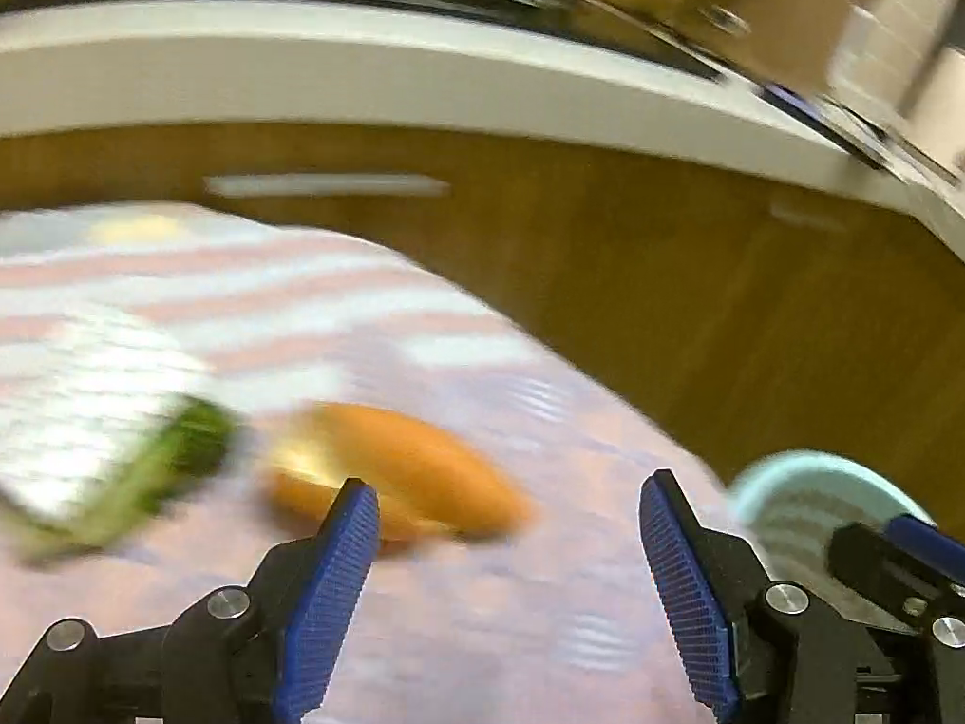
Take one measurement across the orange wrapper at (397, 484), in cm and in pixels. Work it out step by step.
Actual span ≈ 9.6 cm
Opposite edges: (272, 443), (524, 526)
Span in the image = √((524 - 272)² + (526 - 443)²) = 265 px
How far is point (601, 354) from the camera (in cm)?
61.2
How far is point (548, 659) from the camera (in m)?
0.18
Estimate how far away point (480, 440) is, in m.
0.24
